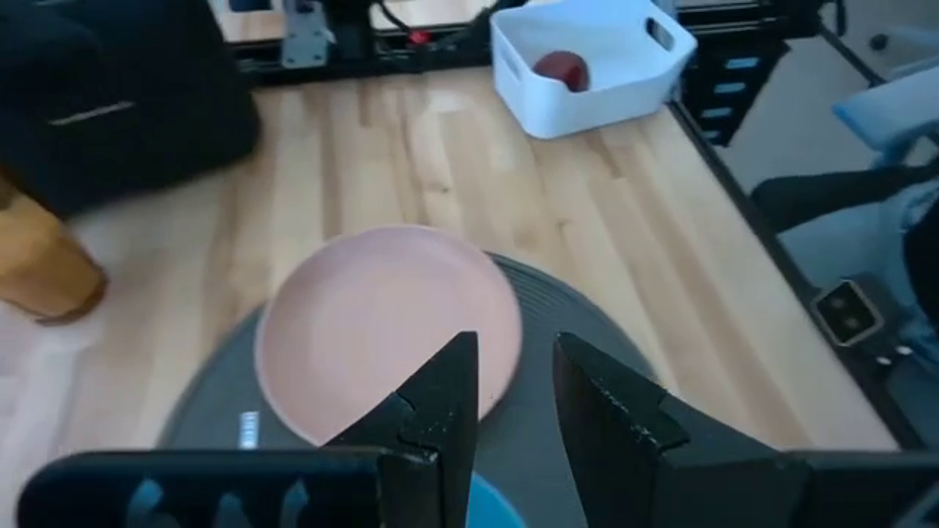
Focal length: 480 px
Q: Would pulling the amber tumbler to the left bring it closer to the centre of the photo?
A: no
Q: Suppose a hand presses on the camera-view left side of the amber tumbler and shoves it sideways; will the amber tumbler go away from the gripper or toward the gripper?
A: toward the gripper
